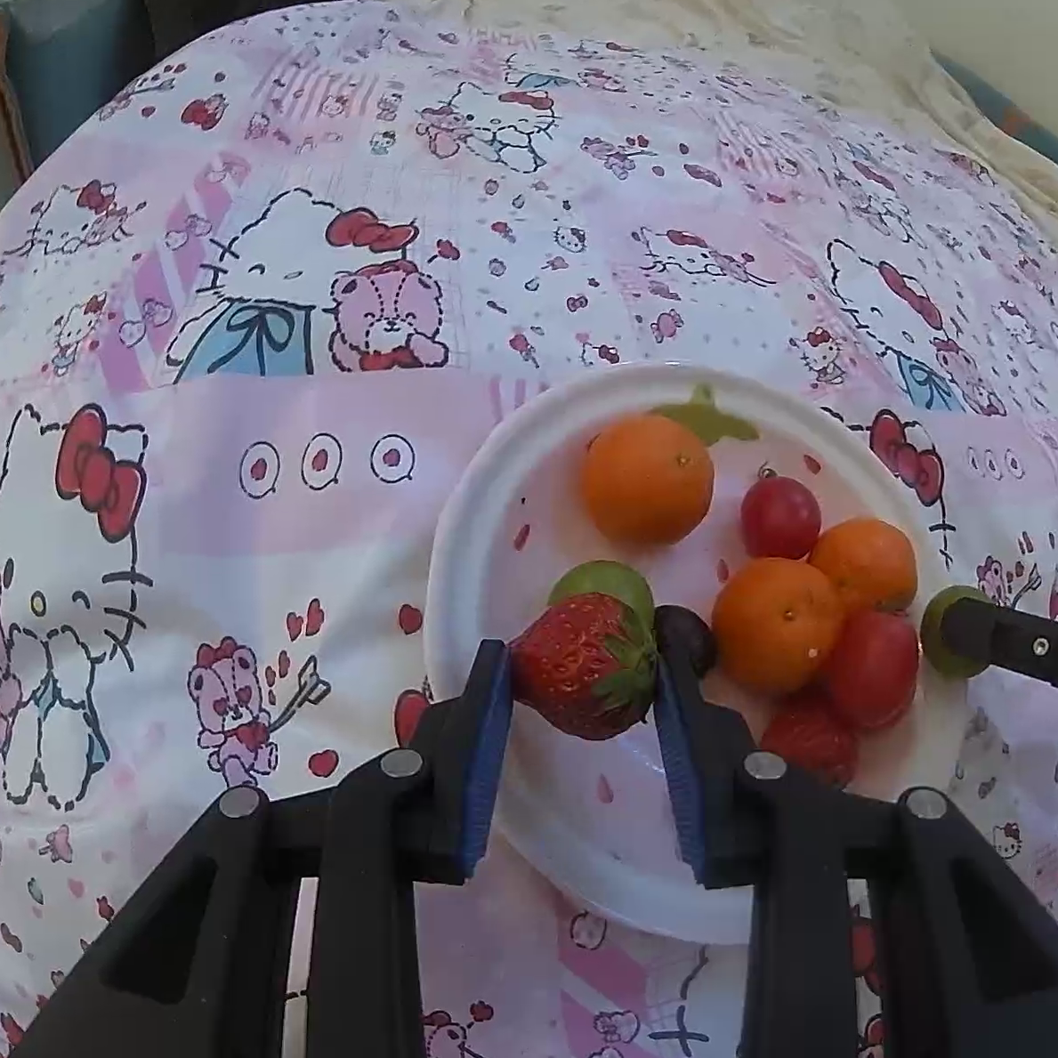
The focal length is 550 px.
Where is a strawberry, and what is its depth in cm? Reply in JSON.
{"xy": [584, 664], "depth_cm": 10.8}
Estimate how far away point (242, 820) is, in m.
0.060
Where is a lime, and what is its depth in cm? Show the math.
Pixel: (599, 571)
Endpoints: (561, 577), (654, 601)
Apparent size = √((654 − 561)² + (601 − 577)²) = 96 px
Actual size ≈ 2.7 cm
Distance = focal length × actual size ÷ apparent size = 550 × 2.7 ÷ 96 = 15.5 cm
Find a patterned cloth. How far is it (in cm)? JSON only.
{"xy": [129, 543], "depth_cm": 12.3}
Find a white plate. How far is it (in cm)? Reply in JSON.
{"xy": [584, 812], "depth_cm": 13.7}
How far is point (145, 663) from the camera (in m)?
0.123
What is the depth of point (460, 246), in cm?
21.5
